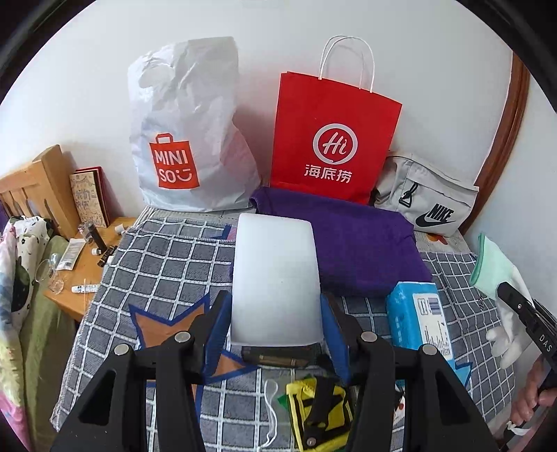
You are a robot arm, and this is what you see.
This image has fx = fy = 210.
From the camera's point of view, is the yellow pouch at (320, 407) or the white foam block at (275, 278) farther away?
yellow pouch
Which one is farther, camera-wise: the white Miniso bag at (185, 139) or the purple towel at (352, 243)?
purple towel
The white foam block at (275, 278): how wide (m)? A rough figure will do. Leave out the unit.
0.05
Which one is more in the foreground, the blue tissue pack at (421, 316) or the red paper bag at (330, 139)?
blue tissue pack
